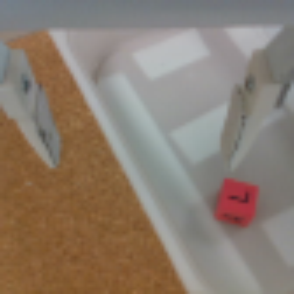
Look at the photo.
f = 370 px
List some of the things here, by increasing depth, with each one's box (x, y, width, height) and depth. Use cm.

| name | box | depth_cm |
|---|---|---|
| red cube | [214, 178, 45, 50] | 36.7 |
| white plastic tray | [52, 28, 242, 266] | 46.2 |

